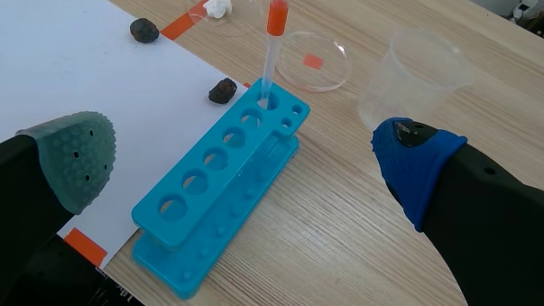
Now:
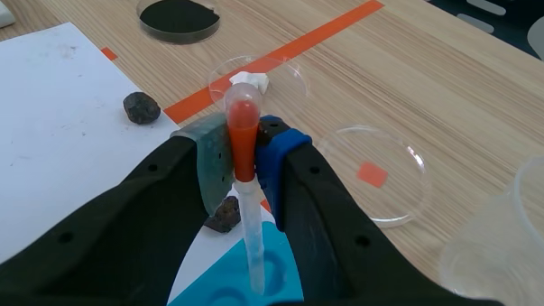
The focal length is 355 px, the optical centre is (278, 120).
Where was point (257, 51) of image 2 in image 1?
out of view
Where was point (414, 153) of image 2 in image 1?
[339, 46]
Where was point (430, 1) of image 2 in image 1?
out of view
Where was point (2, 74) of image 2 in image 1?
[19, 15]
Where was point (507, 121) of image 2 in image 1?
[400, 21]
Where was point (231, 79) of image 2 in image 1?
[204, 5]
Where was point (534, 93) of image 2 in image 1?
[418, 1]
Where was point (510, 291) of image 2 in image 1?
[392, 103]
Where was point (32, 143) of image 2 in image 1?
[70, 62]
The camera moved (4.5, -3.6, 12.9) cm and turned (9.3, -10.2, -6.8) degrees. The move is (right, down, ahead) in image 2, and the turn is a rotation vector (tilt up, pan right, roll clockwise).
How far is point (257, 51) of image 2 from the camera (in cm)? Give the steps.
Same point in image 1: out of view, so can't triangulate
Depth ≈ 36.7 cm
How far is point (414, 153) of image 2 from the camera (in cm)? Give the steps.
Same point in image 1: (339, 46)
Lens distortion: small
Without the rotation = (339, 46) rotated by (-9.3, 10.2, 6.8) degrees = (410, 114)
Parallax in y = 114 - 153 = -39 px
Pixels from centre = 114 - 120 = -6 px
Depth = (focal length * move down - pixels from centre * move ahead) / parallax = (355 * (-3.6) - (-6) * 12.9) / (-39) = (-1278 - (-77.4)) / (-39) = -1200.6 / (-39) = 30.8 cm
